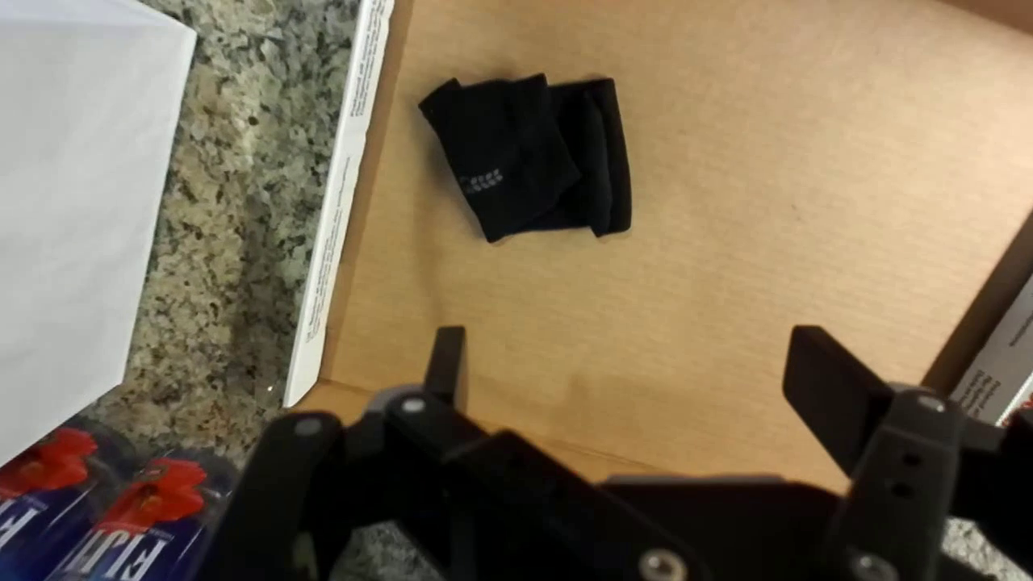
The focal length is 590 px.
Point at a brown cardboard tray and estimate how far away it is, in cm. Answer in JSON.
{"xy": [727, 282], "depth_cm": 36.0}
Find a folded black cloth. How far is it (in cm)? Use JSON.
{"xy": [517, 156], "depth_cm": 31.0}
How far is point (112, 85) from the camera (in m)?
0.27
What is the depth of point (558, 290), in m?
0.36
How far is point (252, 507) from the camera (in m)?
0.09
